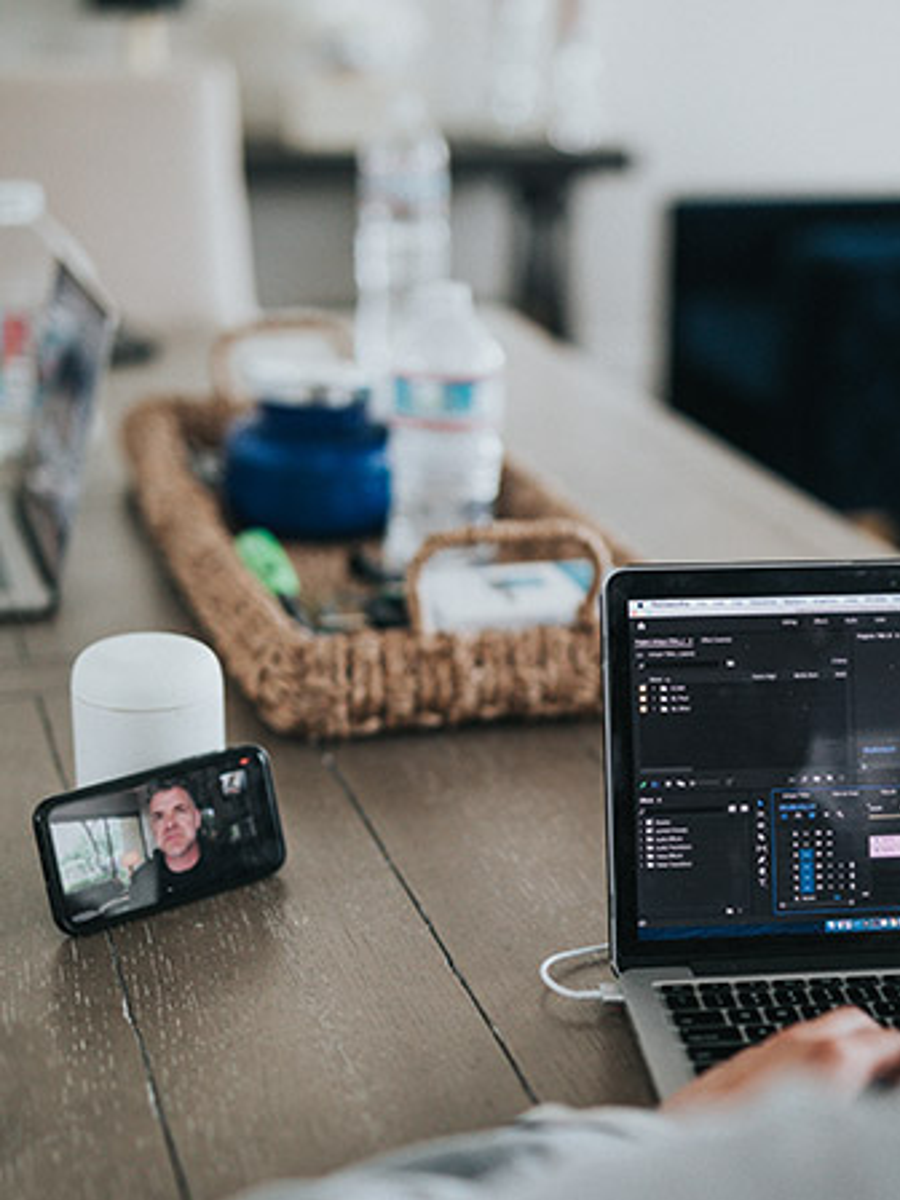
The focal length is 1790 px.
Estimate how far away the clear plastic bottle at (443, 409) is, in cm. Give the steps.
Edges: (420, 290), (409, 565)
True span across the line of sight ≈ 26.4 cm
Span in the image = sqrt((420 - 409)^2 + (565 - 290)^2) = 275 px
Distance from the camera = focal length * true span / span in the image = 1790 * 26.4 / 275 = 171.8 cm
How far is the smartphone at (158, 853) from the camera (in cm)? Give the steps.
Edges: (42, 874), (279, 810)
True span across the line of sight ≈ 14.6 cm
Span in the image = sqrt((279 - 42)^2 + (874 - 810)^2) = 245 px
Distance from the camera = focal length * true span / span in the image = 1790 * 14.6 / 245 = 106.7 cm
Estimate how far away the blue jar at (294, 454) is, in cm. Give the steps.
Edges: (304, 366), (304, 542)
True span across the line of sight ≈ 17.0 cm
Span in the image = 542 - 366 = 176 px
Distance from the camera = focal length * true span / span in the image = 1790 * 17.0 / 176 = 172.9 cm
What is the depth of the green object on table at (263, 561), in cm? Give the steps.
Edges: (240, 532), (299, 596)
True span across the line of sight ≈ 7.5 cm
Span in the image = sqrt((299 - 240)^2 + (596 - 532)^2) = 87 px
Distance from the camera = focal length * true span / span in the image = 1790 * 7.5 / 87 = 154.3 cm
